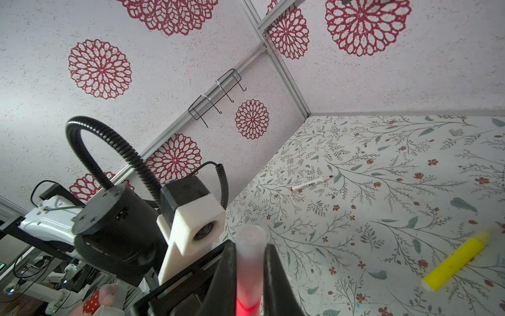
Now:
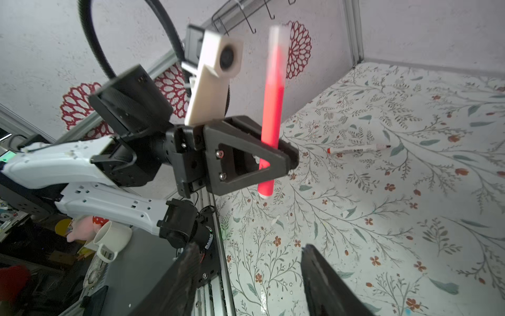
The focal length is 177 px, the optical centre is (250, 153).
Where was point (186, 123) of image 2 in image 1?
moved
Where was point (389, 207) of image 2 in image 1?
[337, 223]
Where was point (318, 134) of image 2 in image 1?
[284, 178]
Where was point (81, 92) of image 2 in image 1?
[85, 180]
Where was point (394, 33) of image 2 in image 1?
[322, 95]
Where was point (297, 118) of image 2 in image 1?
[268, 168]
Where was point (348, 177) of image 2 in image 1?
[308, 207]
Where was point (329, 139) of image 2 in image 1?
[292, 180]
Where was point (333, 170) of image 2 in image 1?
[297, 204]
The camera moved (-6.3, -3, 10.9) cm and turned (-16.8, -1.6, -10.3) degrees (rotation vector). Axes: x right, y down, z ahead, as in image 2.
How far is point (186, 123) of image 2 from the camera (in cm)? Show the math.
Match in image 1: it moved, so can't triangulate
Depth: about 17.9 cm
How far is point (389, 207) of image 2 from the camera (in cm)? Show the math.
Match in image 1: (337, 223)
Lens distortion: small
Without the rotation = (337, 223) rotated by (16.8, 1.6, 10.3) degrees = (327, 182)
Parallax in x = 327 - 389 = -62 px
Pixels from centre = 327 - 250 = 77 px
Depth = (focal length * move right - pixels from centre * move ahead) / parallax = (177 * (-6.3) - 77 * 10.9) / (-62) = (-1115.1 - 839.3) / (-62) = -1954.4 / (-62) = 31.5 cm
